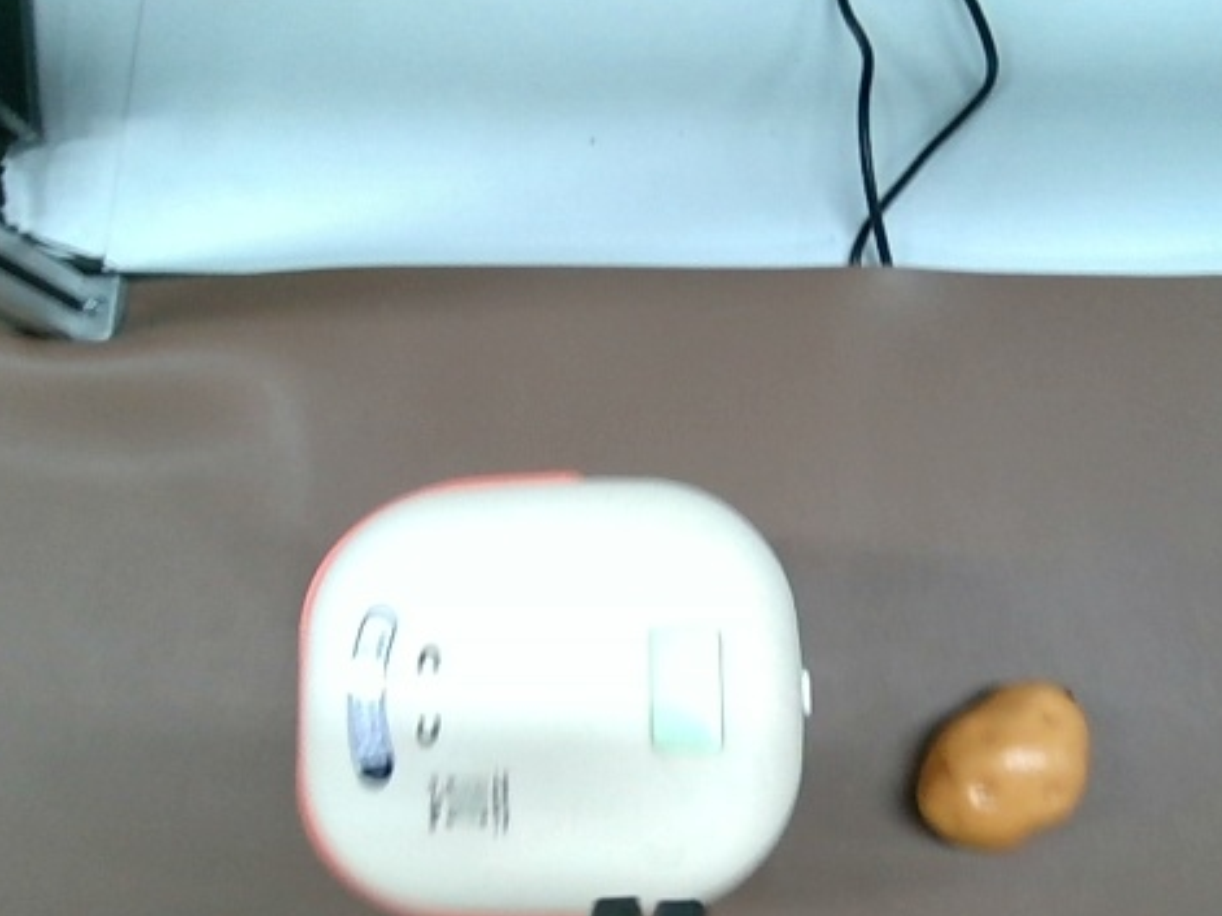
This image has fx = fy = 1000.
The physical width of the brown potato at pixel <1002, 774> comes out to 89 millimetres.
